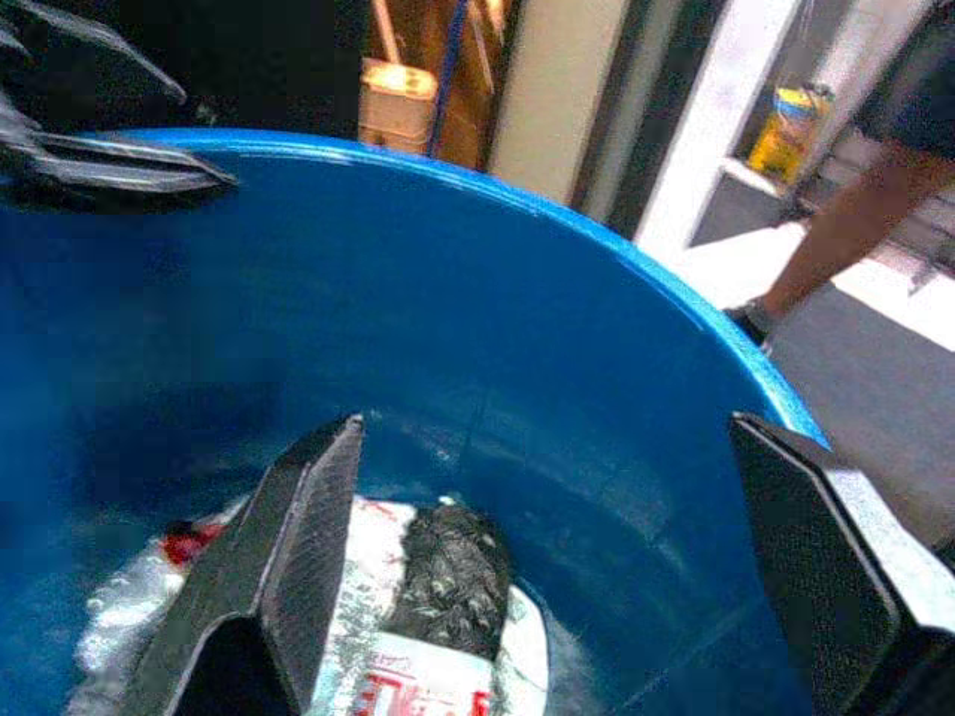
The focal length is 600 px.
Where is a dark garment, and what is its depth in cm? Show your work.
Pixel: (446, 581)
Edge pixels: (437, 645), (472, 510)
Size in pixels = √((472 − 437)² + (645 − 510)²) = 139 px
Physical size ≈ 7.4 cm
Distance from the camera = focal length × physical size / size in pixels = 600 × 7.4 / 139 = 31.9 cm
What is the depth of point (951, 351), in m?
1.379
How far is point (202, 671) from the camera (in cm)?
6.2
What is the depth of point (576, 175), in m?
0.977
